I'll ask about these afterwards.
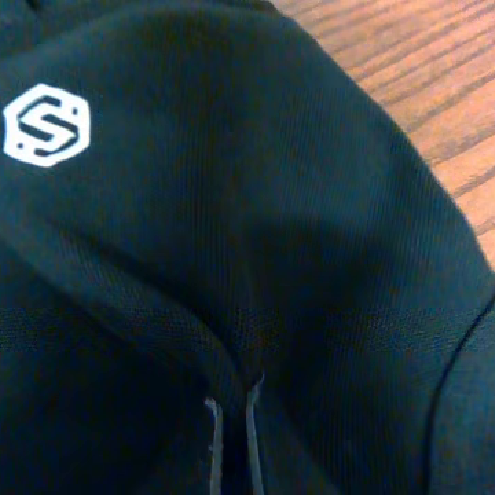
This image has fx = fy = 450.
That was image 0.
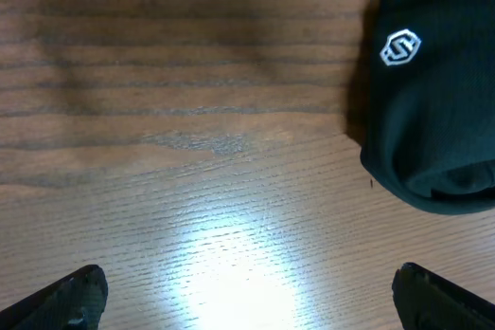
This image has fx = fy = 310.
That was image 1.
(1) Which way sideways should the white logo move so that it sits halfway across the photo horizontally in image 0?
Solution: Right.
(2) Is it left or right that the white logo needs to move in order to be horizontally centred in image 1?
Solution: Left.
